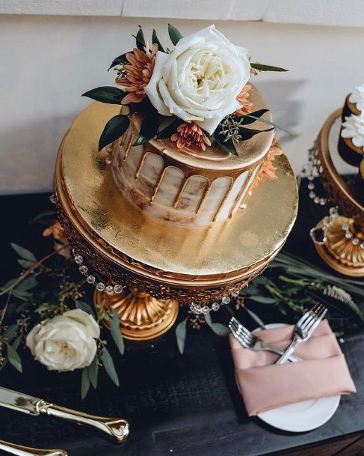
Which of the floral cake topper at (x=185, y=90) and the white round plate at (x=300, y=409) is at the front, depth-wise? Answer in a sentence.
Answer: That would be the floral cake topper.
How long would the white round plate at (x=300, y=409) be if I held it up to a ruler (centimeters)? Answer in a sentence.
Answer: I make the white round plate at (x=300, y=409) about 17.5 cm.
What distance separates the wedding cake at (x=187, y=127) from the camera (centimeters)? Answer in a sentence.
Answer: The depth is 95.2 cm.
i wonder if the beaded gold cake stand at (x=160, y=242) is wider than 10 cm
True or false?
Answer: True
